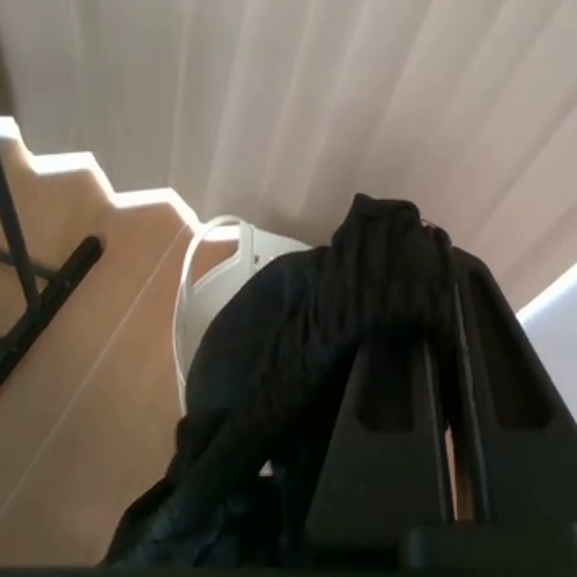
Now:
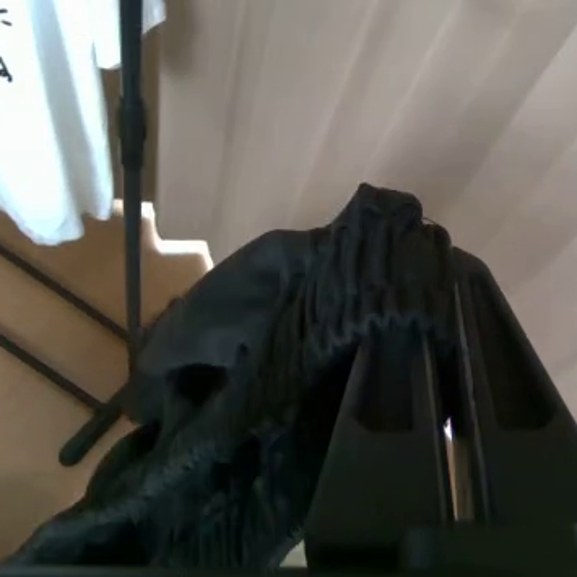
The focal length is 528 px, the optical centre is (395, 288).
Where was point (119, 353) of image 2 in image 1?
[9, 281]
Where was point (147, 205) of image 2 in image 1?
[2, 120]
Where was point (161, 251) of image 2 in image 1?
[37, 170]
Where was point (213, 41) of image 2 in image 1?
out of view
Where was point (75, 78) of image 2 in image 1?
out of view
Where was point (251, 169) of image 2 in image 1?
[110, 20]
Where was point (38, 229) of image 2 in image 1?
out of view
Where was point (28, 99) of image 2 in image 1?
out of view
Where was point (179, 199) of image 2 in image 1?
[40, 92]
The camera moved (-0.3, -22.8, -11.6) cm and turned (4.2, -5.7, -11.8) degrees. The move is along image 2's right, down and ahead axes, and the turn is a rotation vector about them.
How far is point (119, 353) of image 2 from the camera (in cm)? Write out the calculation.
Match in image 1: (9, 281)
Lens distortion: too large to triangulate
Depth by eye ≈ 120.2 cm
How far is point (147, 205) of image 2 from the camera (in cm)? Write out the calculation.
Match in image 1: (2, 120)
Lens distortion: too large to triangulate
Depth by eye ≈ 135.2 cm
